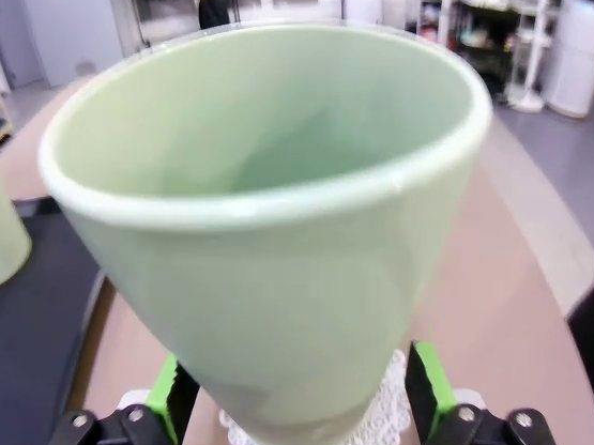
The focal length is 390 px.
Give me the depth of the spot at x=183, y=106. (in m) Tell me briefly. The spot at x=183, y=106 lies at roughly 0.093 metres from the camera.
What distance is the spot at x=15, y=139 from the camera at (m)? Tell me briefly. The camera is separated from the spot at x=15, y=139 by 0.454 metres.
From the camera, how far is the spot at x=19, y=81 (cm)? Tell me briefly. In this image, the depth of the spot at x=19, y=81 is roughly 359.6 centimetres.
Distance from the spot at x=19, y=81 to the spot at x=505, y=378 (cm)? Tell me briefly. Measured point to point, the spot at x=505, y=378 and the spot at x=19, y=81 are 517.8 centimetres apart.
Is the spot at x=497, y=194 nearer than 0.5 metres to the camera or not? yes
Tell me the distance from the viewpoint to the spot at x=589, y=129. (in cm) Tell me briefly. Looking through the camera, the spot at x=589, y=129 is about 206.2 centimetres away.
